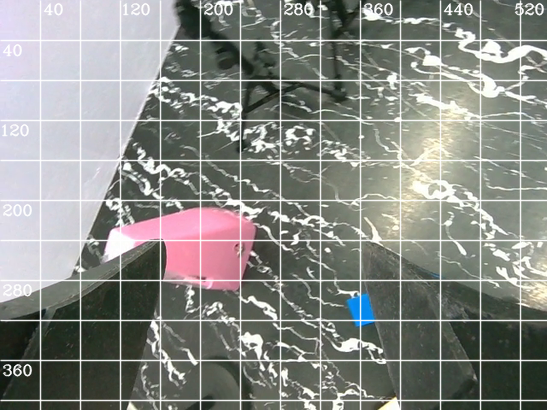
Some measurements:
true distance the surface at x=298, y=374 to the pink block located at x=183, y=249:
23.0 cm
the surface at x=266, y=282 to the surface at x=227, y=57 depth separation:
12.1 cm
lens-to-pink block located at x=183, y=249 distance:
38.9 cm
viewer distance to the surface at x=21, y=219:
56.5 cm
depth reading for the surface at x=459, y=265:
37.4 cm
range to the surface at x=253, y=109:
48.4 cm
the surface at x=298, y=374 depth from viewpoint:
44.6 cm
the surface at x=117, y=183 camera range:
65.0 cm
